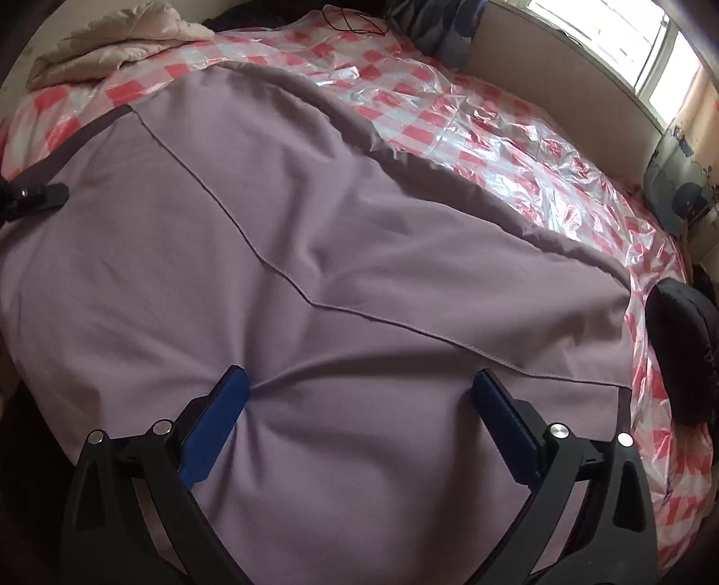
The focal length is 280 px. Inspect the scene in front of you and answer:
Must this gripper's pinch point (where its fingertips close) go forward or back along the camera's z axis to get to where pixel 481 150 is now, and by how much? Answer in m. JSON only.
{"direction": "forward", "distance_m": 0.331}

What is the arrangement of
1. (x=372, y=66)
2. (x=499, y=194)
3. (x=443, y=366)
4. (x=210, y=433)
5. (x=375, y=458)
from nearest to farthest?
1. (x=210, y=433)
2. (x=375, y=458)
3. (x=443, y=366)
4. (x=499, y=194)
5. (x=372, y=66)

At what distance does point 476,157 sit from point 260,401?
510 millimetres

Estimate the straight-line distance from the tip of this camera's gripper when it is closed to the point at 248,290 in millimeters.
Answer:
67

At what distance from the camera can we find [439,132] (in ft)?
1.529

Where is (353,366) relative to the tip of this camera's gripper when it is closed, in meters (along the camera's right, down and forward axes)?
(-0.003, -0.005, -0.013)

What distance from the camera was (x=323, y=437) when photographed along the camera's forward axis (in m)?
0.103

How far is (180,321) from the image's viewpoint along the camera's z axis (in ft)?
0.373

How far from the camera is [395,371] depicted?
117mm

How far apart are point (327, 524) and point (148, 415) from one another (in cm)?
9.0

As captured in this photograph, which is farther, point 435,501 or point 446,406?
point 446,406

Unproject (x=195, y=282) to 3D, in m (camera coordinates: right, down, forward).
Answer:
(-0.081, -0.006, 0.122)

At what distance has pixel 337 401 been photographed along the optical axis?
110 mm

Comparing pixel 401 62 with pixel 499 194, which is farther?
pixel 401 62

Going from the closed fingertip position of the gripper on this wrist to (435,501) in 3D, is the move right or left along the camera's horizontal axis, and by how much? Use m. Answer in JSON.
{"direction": "right", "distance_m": 0.031}

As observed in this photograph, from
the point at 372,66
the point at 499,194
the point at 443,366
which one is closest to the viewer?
the point at 443,366

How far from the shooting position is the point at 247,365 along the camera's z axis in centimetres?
11.6

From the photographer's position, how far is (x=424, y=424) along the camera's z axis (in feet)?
0.348

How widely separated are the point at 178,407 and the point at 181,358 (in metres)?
0.023

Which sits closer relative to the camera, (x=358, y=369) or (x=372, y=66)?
(x=358, y=369)

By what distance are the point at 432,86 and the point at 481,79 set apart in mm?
377

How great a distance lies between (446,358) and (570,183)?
0.727 m

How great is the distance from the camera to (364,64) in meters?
0.554

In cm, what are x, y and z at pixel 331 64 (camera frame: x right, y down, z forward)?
(-6.8, -60.1, 54.1)

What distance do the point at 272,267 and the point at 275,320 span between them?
0.028 m

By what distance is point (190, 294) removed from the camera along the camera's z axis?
119mm

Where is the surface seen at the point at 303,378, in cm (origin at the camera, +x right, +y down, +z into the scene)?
(-2.3, 3.6, 11.4)
